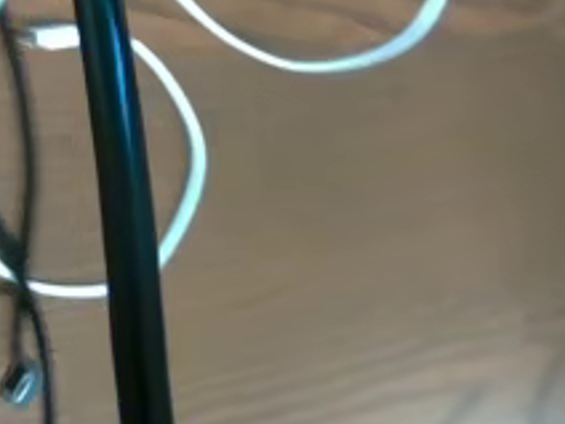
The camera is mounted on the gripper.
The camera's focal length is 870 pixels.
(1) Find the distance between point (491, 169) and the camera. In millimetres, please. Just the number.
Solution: 490
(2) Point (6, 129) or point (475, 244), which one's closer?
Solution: point (6, 129)
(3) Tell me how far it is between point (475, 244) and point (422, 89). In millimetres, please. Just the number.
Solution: 87
